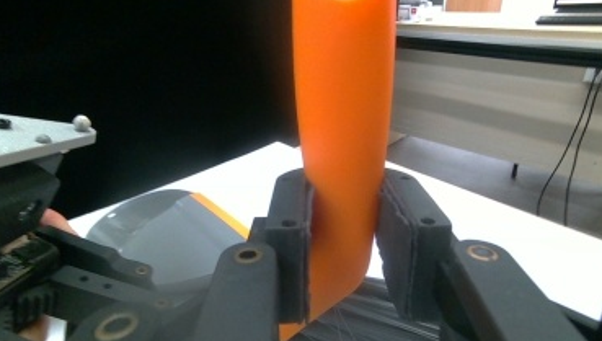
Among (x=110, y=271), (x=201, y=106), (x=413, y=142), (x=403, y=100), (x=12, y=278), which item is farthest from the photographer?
(x=413, y=142)

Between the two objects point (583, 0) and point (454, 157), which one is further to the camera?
point (454, 157)

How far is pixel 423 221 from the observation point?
0.075 meters

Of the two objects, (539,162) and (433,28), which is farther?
(539,162)

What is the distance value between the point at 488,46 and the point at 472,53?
0.047m

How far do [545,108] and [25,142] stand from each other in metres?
1.444

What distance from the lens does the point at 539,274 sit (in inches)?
12.03

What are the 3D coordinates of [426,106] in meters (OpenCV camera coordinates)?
(0.545, -0.275, 1.524)

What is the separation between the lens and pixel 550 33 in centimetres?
85.9

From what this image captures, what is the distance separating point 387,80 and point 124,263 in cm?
14.7

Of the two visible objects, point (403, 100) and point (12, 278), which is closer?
point (12, 278)

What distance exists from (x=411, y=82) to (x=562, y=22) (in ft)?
1.812

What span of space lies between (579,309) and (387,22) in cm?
31.5

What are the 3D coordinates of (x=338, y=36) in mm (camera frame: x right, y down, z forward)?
(8, -28, 76)

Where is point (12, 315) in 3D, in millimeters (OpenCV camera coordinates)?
(-110, 55, 136)

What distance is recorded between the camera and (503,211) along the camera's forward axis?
0.427 m

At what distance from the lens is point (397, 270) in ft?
0.271

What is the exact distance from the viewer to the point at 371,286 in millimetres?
311

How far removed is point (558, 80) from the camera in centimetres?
114.3

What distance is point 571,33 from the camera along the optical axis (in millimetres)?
833

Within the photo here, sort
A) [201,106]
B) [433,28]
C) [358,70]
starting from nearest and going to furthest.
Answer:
[358,70] → [201,106] → [433,28]

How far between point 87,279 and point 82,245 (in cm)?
1.9

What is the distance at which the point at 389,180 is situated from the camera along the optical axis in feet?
0.321
